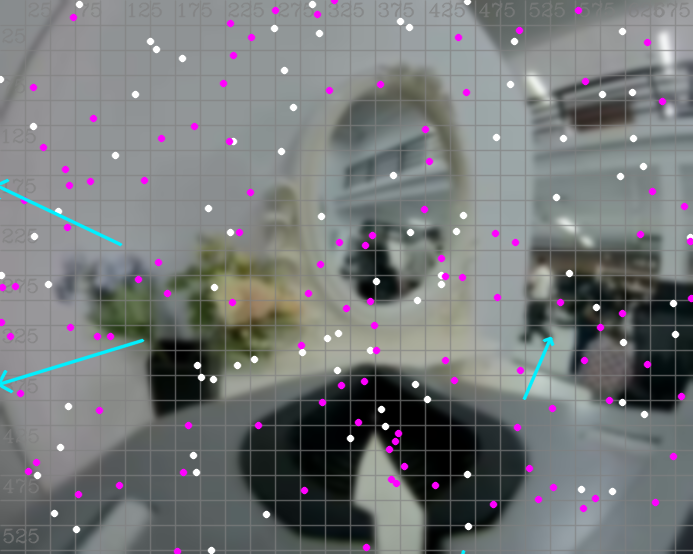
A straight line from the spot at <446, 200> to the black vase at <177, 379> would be 0.821 m long.
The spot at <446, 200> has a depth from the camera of 0.708 m.
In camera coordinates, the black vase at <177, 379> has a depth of 0.317 m.
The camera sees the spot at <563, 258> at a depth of 4.623 m.
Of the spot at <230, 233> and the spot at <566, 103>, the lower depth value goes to the spot at <230, 233>.
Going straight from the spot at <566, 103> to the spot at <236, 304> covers 4.378 m.
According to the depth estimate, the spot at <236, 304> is 0.324 m from the camera.
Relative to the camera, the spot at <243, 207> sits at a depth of 0.426 m.
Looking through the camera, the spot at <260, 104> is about 0.398 m away.
